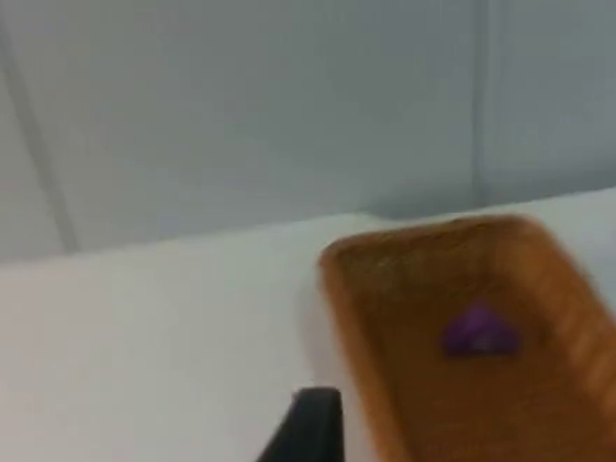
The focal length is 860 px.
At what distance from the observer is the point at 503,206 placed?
0.876m

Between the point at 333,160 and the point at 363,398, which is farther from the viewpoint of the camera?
the point at 333,160

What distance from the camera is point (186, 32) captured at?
0.742 meters

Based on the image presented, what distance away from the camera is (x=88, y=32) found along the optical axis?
0.731 metres

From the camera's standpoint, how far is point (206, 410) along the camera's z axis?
65.3 cm

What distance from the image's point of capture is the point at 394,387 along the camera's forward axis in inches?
25.59

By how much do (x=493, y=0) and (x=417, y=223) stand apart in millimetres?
238

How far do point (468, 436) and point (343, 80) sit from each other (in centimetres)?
34.5

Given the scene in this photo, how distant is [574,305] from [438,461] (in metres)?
0.165

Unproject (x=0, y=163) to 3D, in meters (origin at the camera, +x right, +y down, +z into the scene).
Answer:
(-0.273, -0.061, 0.790)

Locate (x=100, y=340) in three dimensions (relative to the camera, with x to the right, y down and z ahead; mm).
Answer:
(-171, 90, 728)

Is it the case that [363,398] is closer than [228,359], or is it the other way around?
[363,398]

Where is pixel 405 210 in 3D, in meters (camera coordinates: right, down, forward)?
(0.101, -0.021, 0.882)

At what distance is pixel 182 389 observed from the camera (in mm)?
673

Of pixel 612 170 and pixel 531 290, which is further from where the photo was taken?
pixel 612 170

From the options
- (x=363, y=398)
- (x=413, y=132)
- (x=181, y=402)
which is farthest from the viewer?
(x=413, y=132)

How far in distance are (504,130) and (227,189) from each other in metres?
0.280

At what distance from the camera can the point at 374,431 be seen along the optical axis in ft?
1.805

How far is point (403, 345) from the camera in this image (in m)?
0.687

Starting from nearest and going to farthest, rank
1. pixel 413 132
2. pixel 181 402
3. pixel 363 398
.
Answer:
pixel 363 398 → pixel 181 402 → pixel 413 132

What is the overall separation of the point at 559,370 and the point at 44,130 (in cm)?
48.4

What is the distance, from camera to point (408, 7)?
753 millimetres

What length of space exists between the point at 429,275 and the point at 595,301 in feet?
0.497
